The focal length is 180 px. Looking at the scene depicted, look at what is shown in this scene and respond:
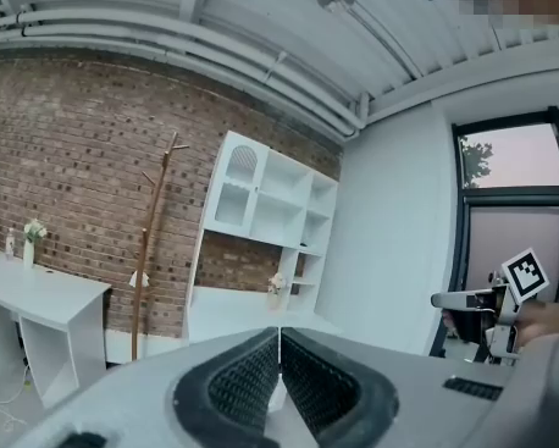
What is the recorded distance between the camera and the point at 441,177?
112.7cm

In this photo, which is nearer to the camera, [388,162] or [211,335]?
[211,335]

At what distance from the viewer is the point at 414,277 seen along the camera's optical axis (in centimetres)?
112.5

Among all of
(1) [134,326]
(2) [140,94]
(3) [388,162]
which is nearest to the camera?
(1) [134,326]

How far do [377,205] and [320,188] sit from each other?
21.69 inches

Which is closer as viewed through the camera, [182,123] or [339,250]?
[182,123]

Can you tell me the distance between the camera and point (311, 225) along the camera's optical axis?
170.7cm

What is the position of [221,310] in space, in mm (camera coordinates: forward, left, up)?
(1091, 378, -559)

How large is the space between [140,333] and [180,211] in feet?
3.237

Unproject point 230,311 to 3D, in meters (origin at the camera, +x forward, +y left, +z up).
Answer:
(1.105, 0.324, -0.572)

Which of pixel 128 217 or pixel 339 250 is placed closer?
pixel 128 217

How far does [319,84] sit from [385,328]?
2.354 meters

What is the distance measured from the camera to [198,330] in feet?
2.521

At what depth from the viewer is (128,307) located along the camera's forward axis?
1.034 m

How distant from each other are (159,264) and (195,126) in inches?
42.99

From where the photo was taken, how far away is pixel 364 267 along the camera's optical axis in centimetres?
150.4

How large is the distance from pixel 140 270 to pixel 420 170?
2.042 metres

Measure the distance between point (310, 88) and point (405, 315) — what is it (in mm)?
1881

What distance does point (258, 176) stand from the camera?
121.6cm

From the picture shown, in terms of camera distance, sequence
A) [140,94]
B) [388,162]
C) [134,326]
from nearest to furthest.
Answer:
[134,326], [140,94], [388,162]

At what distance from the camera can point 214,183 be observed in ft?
3.522

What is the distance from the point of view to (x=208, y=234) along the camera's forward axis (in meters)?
1.348

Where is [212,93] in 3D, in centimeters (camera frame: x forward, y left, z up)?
(137.9, 56.3, 113.4)
